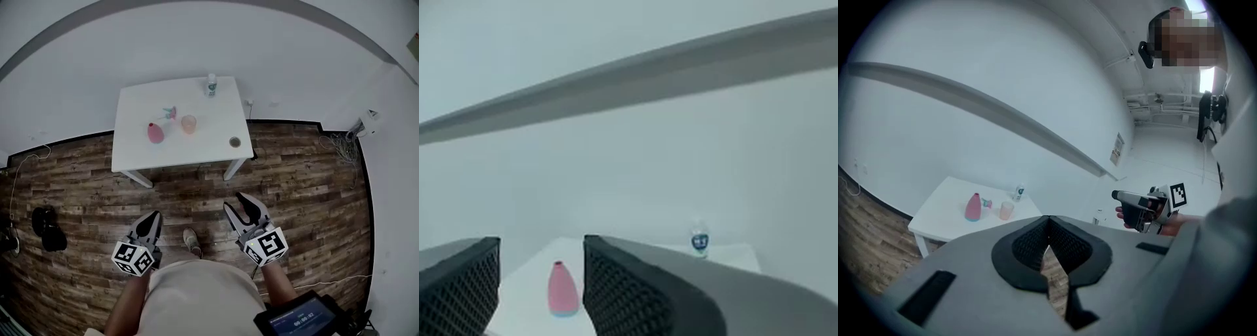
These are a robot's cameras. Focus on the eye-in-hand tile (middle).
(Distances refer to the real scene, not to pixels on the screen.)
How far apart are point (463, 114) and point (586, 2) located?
113.4 centimetres

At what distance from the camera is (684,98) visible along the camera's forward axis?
94.2 cm

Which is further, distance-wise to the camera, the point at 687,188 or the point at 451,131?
the point at 451,131

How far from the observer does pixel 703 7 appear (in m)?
0.72

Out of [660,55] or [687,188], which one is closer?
[660,55]

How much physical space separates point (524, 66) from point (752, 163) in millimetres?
1013

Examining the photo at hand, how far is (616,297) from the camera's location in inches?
3.89

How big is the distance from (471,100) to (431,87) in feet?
1.70

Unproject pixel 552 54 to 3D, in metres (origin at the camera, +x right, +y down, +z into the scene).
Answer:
(-0.298, -0.475, 0.893)

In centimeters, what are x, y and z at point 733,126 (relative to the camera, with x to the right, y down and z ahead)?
(39.0, -13.8, 91.0)

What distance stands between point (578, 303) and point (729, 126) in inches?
30.16

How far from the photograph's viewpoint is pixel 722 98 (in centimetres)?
90.3

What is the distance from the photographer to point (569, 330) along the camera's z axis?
56.2cm

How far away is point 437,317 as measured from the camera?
5.7 centimetres

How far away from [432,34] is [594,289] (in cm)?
193.1

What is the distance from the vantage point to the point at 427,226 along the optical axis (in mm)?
1686

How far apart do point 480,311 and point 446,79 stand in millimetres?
1589

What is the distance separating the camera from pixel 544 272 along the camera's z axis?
0.83 meters

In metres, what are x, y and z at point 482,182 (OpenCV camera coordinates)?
(-0.907, 0.123, 1.345)

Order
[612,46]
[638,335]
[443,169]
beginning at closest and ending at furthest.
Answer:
[638,335], [612,46], [443,169]

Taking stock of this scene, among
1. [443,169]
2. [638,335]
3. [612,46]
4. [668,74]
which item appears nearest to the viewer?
[638,335]

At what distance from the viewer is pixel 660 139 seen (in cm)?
99.3
